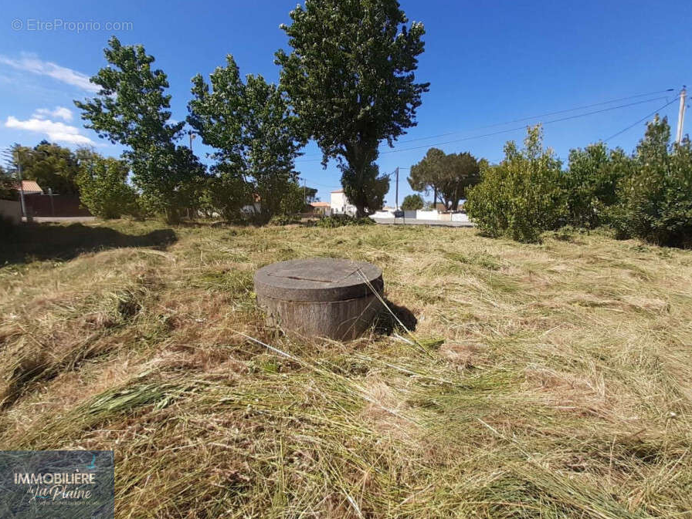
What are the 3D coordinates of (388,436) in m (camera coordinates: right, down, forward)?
(0.23, 0.95, 1.44)

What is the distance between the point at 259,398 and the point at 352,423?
595 mm

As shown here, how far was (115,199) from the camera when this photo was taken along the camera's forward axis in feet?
48.2

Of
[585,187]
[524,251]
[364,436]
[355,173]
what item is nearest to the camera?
[364,436]

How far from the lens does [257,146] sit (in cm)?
1422

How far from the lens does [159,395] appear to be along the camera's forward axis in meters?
1.63

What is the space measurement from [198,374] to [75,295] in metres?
2.00

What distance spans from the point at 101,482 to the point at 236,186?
15.8m

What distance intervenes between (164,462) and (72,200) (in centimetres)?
3677

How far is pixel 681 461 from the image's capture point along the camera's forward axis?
1.25m

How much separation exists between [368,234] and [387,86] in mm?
8957

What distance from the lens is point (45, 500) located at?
3.78 feet

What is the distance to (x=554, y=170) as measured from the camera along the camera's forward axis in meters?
10.6

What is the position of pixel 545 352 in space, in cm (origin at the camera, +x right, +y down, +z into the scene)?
(164, 77, 221)

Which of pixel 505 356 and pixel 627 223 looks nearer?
pixel 505 356

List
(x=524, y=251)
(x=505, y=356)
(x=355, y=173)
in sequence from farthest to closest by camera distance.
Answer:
(x=355, y=173) > (x=524, y=251) > (x=505, y=356)

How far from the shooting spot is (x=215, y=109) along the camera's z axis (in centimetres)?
1402

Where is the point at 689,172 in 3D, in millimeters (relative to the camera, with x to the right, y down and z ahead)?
(9775, -2478, 7642)

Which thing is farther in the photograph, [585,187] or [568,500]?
[585,187]

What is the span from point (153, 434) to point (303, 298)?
1.26m

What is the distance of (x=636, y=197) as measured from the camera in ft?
27.7

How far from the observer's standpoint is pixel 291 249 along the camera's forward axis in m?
6.81

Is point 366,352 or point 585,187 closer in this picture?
point 366,352
